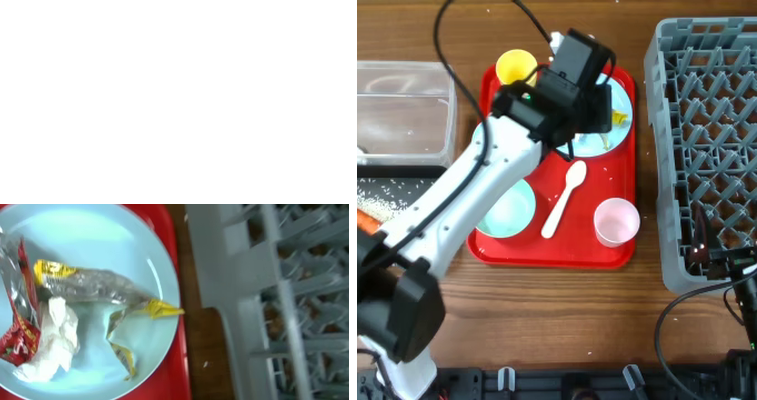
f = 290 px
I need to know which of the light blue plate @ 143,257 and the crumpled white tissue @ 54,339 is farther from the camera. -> light blue plate
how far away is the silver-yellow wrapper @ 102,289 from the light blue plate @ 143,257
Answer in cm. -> 7.3
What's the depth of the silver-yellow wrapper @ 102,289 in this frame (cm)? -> 21.8
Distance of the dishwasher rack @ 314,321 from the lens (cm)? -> 34.1
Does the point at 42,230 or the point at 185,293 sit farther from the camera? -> point at 185,293
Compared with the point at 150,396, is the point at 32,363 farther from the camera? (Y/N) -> N
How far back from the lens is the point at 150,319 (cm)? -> 27.4
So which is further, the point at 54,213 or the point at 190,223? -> point at 190,223
